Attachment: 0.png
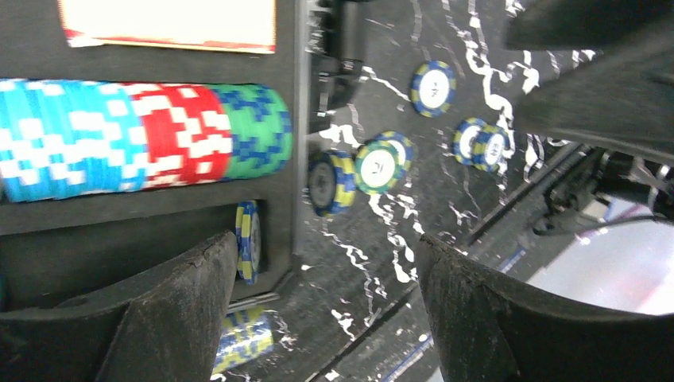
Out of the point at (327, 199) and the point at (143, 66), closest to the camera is the point at (143, 66).
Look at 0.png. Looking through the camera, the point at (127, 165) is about 114 mm away.
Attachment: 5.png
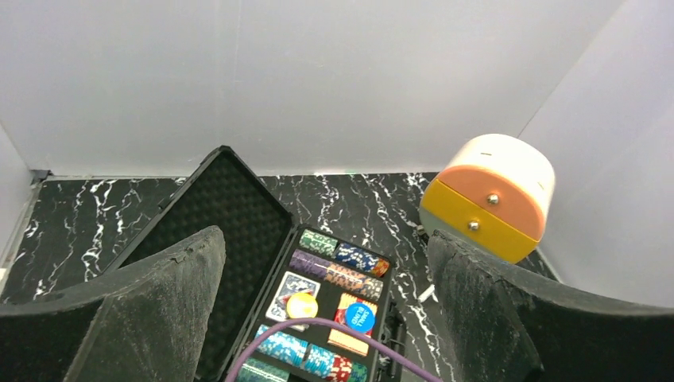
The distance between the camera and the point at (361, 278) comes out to 629 mm.
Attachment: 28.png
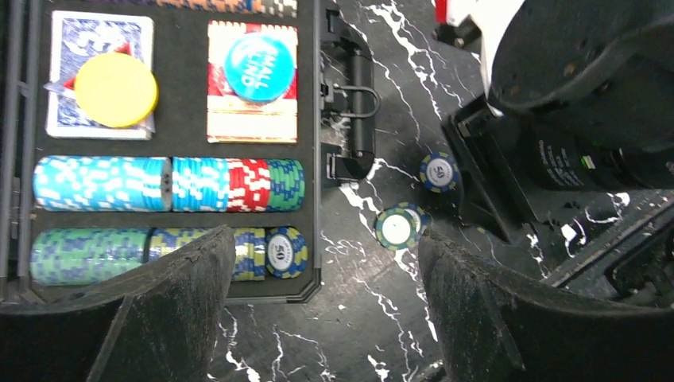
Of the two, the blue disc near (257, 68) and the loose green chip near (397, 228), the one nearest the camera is the blue disc.
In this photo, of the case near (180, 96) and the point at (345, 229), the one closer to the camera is the case near (180, 96).
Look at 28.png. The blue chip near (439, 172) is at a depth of 337 mm.
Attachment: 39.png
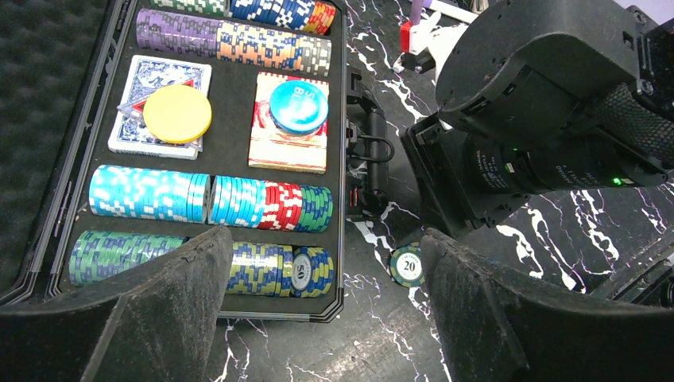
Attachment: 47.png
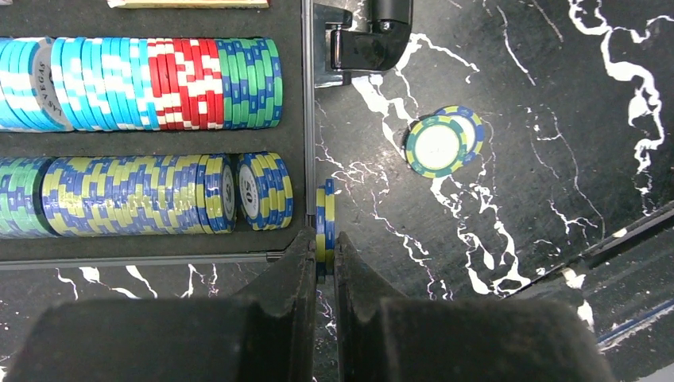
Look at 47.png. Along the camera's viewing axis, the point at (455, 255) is 244 mm out.
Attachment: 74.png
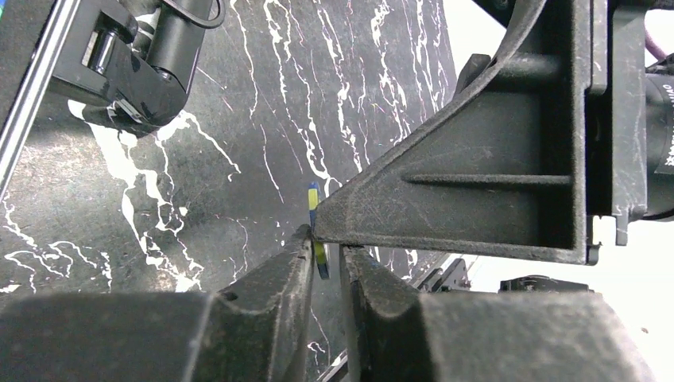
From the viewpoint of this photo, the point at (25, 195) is 130 mm away.
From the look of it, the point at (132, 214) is 159 mm from the camera.
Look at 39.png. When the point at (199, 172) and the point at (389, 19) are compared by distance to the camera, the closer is the point at (199, 172).
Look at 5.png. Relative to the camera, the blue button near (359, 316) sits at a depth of 575 mm.
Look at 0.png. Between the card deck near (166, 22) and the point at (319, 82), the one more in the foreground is the card deck near (166, 22).
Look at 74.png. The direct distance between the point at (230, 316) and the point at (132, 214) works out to 144 mm.
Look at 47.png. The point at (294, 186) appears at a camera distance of 171 mm.
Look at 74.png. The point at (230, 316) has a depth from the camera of 40 mm.
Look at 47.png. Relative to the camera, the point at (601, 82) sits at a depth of 219 mm.
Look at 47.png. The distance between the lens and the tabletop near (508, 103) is 219 mm.
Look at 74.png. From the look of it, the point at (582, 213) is 96 mm from the camera.
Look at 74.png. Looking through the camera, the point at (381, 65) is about 361 mm away.
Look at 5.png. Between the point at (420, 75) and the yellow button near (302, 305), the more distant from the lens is the point at (420, 75).
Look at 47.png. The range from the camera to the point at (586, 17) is 208 mm.
